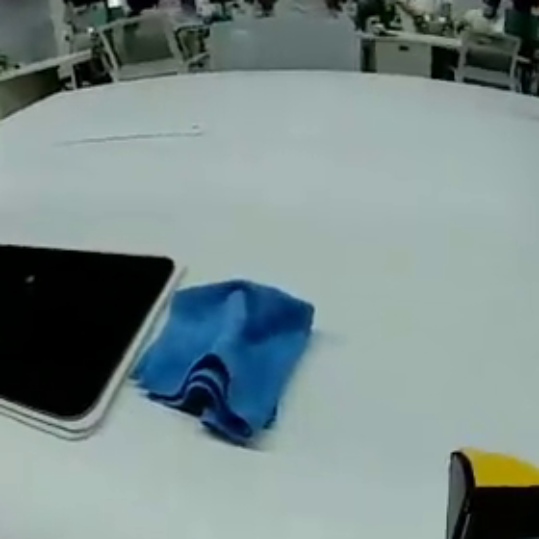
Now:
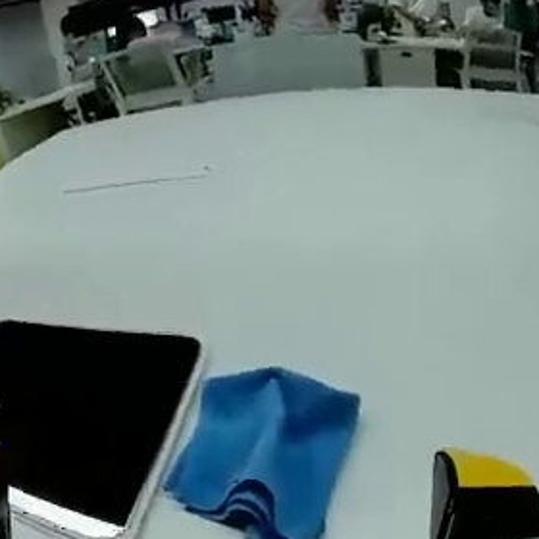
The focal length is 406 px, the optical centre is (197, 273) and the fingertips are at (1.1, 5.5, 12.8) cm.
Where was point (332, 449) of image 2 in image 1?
[287, 349]
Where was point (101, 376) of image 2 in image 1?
[79, 289]
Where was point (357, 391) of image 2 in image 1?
[311, 302]
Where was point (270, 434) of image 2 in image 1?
[230, 332]
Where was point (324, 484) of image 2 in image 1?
[277, 378]
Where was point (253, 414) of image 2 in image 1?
[216, 318]
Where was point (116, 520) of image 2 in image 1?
[81, 408]
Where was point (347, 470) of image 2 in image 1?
[301, 369]
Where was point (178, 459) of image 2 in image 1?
[143, 354]
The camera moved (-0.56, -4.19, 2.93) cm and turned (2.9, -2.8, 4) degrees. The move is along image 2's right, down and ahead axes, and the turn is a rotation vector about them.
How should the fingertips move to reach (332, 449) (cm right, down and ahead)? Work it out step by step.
Match in image 1: (287, 349)
Lens distortion: too large to triangulate
Estimated depth ≈ 19.4 cm
Right of the camera ≈ 7.2 cm
Down from the camera ≈ 9.4 cm
From the fingertips = (right, down, depth) - fingertips = (7.2, 9.4, 19.4) - (1.1, 5.5, 12.8) = (6.1, 3.9, 6.6) cm
Between the fingers? no
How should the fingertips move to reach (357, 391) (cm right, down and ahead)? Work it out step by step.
Match in image 1: (311, 302)
Lens distortion: too large to triangulate
Estimated depth ≈ 22.9 cm
Right of the camera ≈ 9.9 cm
Down from the camera ≈ 7.3 cm
From the fingertips = (right, down, depth) - fingertips = (9.9, 7.3, 22.9) - (1.1, 5.5, 12.8) = (8.8, 1.8, 10.1) cm
Between the fingers? no
